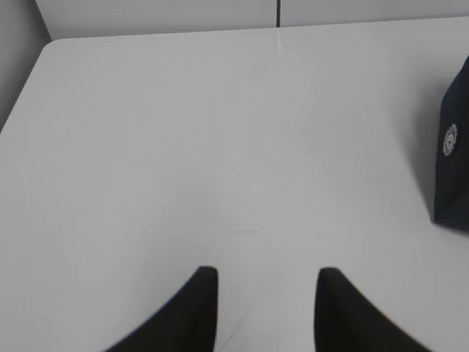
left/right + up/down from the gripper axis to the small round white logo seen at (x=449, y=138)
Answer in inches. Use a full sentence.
The sideways and vertical offset from the gripper's axis to the small round white logo seen at (x=449, y=138) is 7.8 inches to the right and 1.4 inches down.
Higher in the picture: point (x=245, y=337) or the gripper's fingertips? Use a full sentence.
In the picture, the gripper's fingertips appear higher than point (x=245, y=337).
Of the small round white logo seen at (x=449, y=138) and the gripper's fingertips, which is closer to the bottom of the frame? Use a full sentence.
The gripper's fingertips are closer to the bottom edge than the small round white logo seen at (x=449, y=138).
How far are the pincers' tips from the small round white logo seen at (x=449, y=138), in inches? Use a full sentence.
From the end effector fingertips to the small round white logo seen at (x=449, y=138) it is 14.6 inches.
